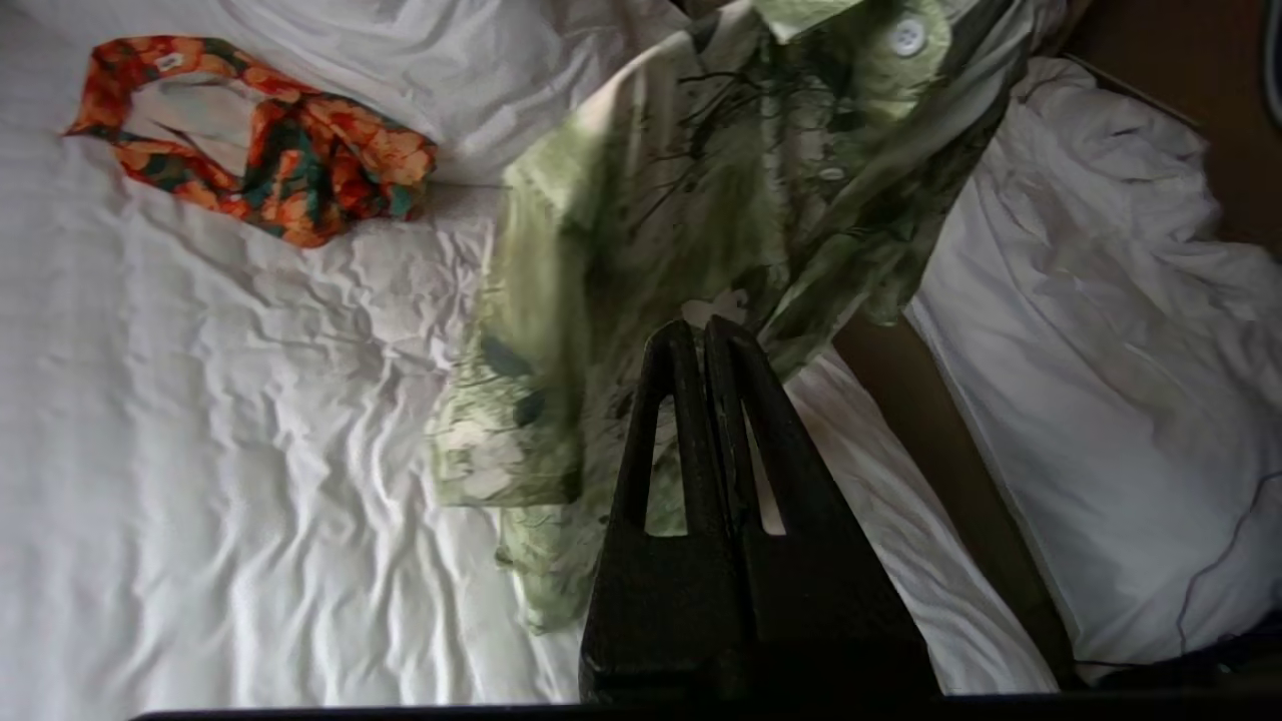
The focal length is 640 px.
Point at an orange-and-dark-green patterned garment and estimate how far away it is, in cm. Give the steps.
Pixel: (271, 159)
Edge pixels: (87, 71), (418, 209)
Size in the image = √((418 - 87)² + (209 - 71)²) = 359 px
Real size ≈ 46.0 cm
Depth = focal length · real size / size in the image = 640 · 46.0 / 359 = 82.0 cm
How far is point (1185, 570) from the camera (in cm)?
112.3
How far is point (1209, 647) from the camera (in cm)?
117.4
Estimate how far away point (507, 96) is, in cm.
97.0
